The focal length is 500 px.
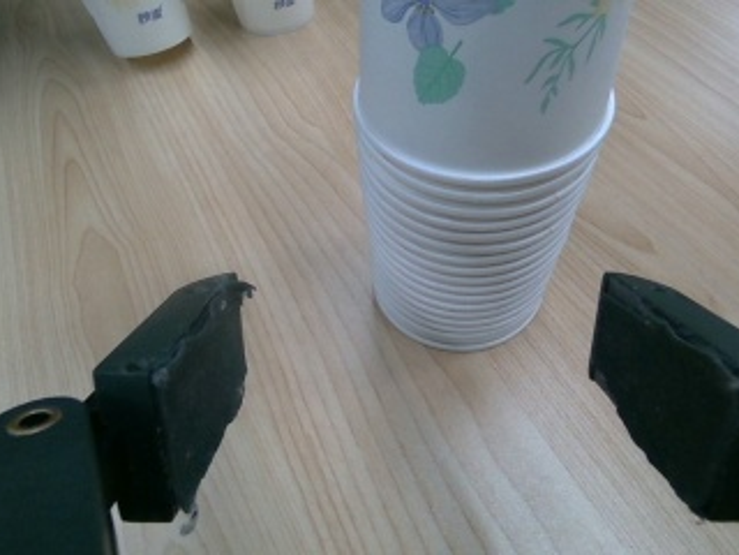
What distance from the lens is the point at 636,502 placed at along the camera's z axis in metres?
0.16

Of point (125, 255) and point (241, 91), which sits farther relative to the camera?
point (241, 91)

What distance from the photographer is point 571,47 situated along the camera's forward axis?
0.10m

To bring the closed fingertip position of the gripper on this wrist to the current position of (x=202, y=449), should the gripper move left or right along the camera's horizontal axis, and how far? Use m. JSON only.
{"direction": "left", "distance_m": 0.037}

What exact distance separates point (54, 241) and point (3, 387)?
7.6 centimetres

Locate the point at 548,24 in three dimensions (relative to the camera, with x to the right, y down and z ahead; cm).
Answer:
(3.5, -4.9, 9.6)

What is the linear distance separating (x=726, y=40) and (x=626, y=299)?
1.026 feet

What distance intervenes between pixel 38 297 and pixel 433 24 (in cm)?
21.9

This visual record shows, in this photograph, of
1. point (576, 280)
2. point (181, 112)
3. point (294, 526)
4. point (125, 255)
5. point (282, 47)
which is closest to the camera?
point (294, 526)

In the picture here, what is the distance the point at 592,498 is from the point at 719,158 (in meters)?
0.19

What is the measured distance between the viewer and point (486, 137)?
11.5 cm

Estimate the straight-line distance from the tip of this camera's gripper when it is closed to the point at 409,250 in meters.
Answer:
0.05

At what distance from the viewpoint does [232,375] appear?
9.2cm

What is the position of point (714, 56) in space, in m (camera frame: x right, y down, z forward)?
(0.205, -0.131, 0.293)

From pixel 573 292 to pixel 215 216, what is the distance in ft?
0.56

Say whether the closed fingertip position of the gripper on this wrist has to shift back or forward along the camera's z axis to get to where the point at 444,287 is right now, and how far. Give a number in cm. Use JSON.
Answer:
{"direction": "forward", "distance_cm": 5.3}

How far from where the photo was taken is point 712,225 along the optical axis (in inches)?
8.83

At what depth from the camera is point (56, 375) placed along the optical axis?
20.8 cm

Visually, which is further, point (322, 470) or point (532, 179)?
point (322, 470)

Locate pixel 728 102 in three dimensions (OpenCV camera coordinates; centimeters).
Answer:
(19.6, -9.5, 26.9)

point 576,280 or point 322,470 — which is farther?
point 576,280

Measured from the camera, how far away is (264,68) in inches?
12.57

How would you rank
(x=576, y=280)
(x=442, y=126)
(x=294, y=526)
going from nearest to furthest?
(x=442, y=126) → (x=294, y=526) → (x=576, y=280)

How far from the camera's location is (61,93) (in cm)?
32.0

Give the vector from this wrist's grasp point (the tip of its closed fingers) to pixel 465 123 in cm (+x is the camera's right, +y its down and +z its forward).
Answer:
(1.1, -4.1, 0.1)

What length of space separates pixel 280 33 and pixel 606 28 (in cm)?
28.5

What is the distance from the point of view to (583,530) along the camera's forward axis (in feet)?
0.53
